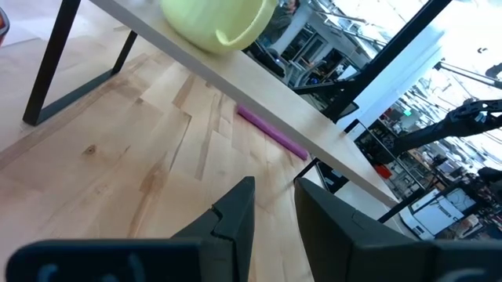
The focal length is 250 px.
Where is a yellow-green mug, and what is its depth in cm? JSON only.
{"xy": [220, 24], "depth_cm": 24.9}
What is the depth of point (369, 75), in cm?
68.1
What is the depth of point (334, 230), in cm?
6.7
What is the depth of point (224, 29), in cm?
25.2
